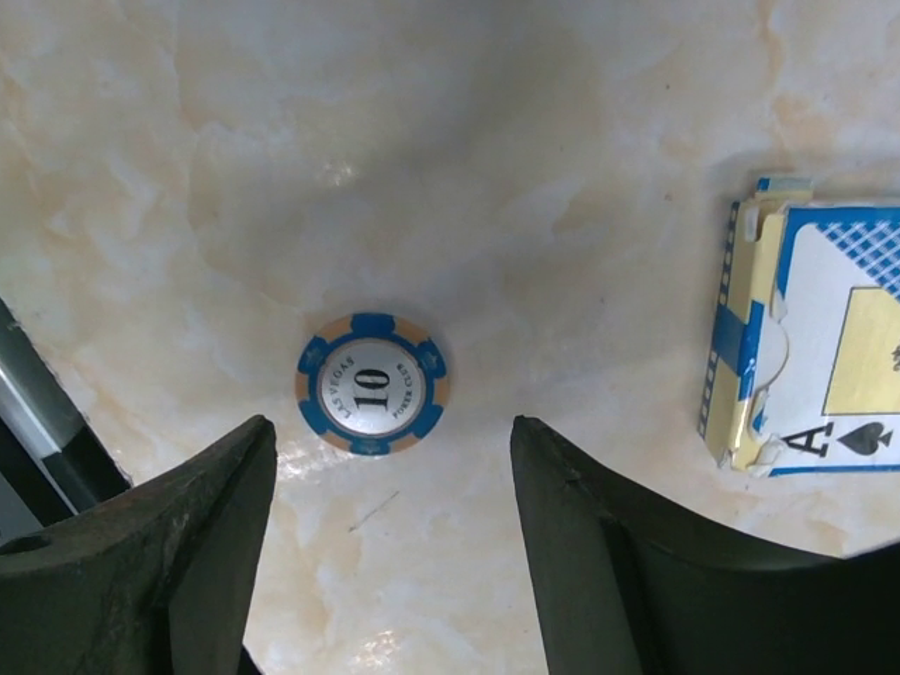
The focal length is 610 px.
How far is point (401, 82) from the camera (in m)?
0.135
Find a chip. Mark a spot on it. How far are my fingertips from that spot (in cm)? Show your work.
Where the fingertips would meet: pixel (396, 425), depth ≈ 14.9 cm
Chip: pixel (373, 376), depth ≈ 15.8 cm
Forward = object depth - fingertip depth = 15.8 - 14.9 = 0.9 cm
Right of the fingertips ≈ -0.6 cm
Down from the fingertips ≈ -1.1 cm
Total distance = √(forward² + right² + down²) = √(0.9² + (-0.6)² + (-1.1)²) = 1.5 cm
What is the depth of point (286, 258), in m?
0.148
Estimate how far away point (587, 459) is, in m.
0.112
